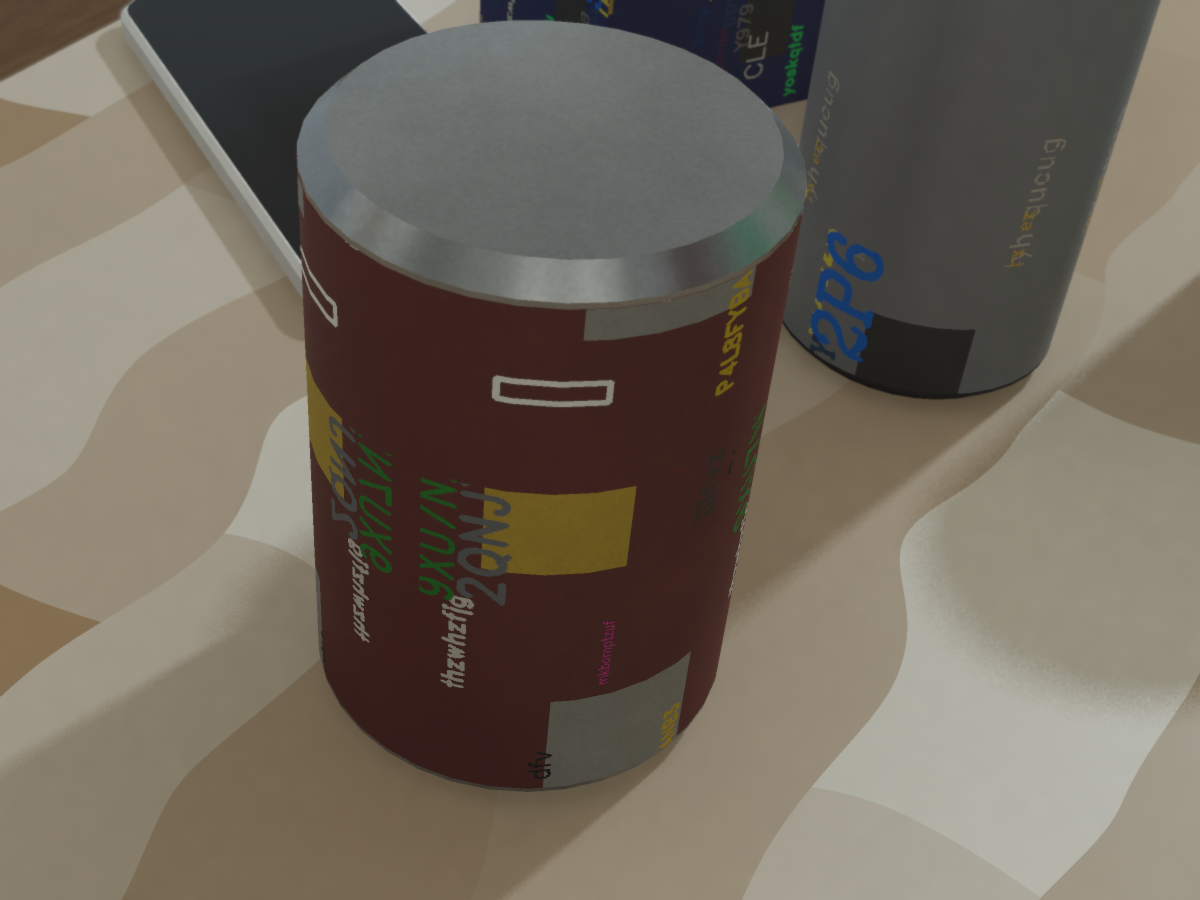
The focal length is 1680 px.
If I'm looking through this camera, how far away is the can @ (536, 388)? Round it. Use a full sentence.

Along the camera's viewing axis, the can @ (536, 388) is 0.23 metres out.

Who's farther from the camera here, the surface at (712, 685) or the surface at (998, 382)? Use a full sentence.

Of the surface at (712, 685) and the surface at (998, 382), the camera is farther from the surface at (998, 382).

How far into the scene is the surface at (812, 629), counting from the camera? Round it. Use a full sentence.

In this image, the depth of the surface at (812, 629) is roughly 0.32 metres.

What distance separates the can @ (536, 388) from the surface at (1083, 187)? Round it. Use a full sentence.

The straight-line distance between the can @ (536, 388) and the surface at (1083, 187) is 0.17 metres.

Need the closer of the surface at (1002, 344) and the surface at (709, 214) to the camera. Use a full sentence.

For the surface at (1002, 344) versus the surface at (709, 214), closer to the camera is the surface at (709, 214).

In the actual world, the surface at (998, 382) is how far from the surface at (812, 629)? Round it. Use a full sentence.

A string stretched from the surface at (998, 382) to the surface at (812, 629) would measure 0.09 metres.

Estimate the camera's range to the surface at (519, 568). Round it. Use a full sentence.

The surface at (519, 568) lies at roughly 0.25 metres from the camera.

